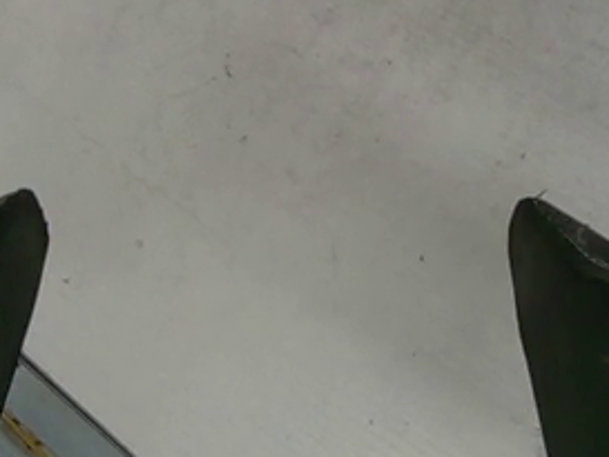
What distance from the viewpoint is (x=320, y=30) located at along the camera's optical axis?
1.277 feet

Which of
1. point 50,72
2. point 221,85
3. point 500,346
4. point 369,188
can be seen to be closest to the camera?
point 500,346

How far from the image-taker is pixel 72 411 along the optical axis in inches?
15.27

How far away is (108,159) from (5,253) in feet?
0.914

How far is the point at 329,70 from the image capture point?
1.261 ft

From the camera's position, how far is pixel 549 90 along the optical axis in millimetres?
356

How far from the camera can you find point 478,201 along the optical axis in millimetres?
356

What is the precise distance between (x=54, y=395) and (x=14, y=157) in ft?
0.376

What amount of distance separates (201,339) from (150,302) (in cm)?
3.0

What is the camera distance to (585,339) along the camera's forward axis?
113 millimetres

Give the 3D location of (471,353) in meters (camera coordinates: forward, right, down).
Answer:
(0.346, 0.065, 0.048)

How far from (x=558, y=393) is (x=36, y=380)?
0.313 meters

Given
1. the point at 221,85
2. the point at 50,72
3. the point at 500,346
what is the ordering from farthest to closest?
the point at 50,72 > the point at 221,85 > the point at 500,346

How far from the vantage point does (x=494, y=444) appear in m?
0.337

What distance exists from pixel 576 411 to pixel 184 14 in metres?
0.332

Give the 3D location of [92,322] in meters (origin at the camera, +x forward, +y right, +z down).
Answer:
(0.392, -0.093, 0.040)

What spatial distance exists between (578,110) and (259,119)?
0.137m

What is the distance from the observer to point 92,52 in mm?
420

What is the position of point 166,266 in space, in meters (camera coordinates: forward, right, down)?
(0.388, -0.060, 0.016)

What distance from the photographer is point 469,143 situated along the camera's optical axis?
1.184ft

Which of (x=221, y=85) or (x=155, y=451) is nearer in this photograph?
(x=155, y=451)

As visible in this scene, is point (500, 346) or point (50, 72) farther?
point (50, 72)

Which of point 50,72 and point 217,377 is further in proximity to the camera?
point 50,72
